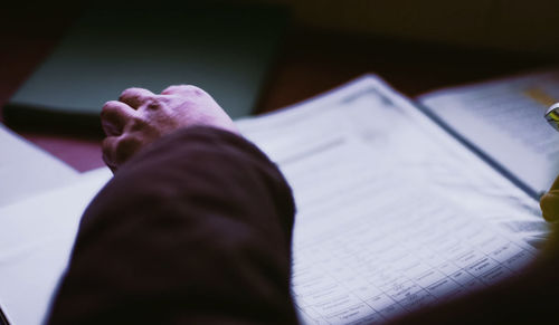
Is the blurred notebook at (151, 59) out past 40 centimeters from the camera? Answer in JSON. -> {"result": true}
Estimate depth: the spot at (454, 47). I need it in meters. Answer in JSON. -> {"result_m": 0.898}
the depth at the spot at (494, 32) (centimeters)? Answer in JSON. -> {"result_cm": 87.8}
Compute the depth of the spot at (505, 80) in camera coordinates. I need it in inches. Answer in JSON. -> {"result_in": 33.3}
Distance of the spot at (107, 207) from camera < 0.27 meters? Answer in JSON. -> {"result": false}
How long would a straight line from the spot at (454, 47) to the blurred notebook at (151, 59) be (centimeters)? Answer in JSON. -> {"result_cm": 33.8}
